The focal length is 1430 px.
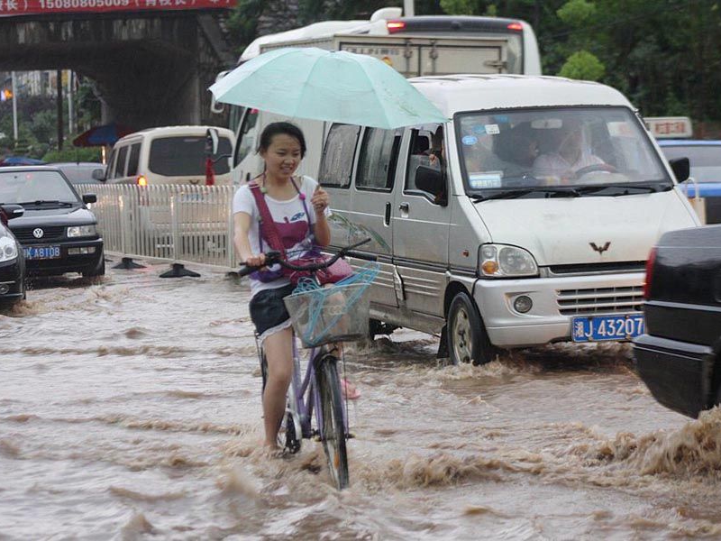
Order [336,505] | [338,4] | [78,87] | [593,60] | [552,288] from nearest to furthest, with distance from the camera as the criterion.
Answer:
[336,505] → [552,288] → [593,60] → [338,4] → [78,87]

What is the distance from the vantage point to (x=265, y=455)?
6901mm

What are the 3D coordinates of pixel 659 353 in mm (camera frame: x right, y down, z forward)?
(1380, 385, 6632)

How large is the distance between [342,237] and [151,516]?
5.50m

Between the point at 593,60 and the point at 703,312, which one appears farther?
the point at 593,60

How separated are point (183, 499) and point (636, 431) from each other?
257 cm

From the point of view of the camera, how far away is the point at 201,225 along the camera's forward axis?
19.9 m

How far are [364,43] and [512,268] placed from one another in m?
6.08

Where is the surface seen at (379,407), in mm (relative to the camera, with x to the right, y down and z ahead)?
(120, 847, 8899)

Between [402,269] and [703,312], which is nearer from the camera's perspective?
[703,312]

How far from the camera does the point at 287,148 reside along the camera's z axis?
648 centimetres

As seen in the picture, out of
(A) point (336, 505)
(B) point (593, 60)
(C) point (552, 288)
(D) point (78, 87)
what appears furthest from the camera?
(D) point (78, 87)

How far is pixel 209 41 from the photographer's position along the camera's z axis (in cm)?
4159

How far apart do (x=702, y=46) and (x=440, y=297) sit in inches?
802

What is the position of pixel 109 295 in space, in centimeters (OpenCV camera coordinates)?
(-300, 30, 1717)

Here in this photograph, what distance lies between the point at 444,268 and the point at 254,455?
328 cm

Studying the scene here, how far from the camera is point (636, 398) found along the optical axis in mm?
8792

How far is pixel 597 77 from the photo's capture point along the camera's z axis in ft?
95.1

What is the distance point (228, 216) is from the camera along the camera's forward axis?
19340 millimetres

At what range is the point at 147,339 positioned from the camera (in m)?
13.0

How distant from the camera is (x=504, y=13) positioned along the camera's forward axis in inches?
1293

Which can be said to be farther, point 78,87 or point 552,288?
point 78,87

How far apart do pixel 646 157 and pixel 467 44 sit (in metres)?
5.74
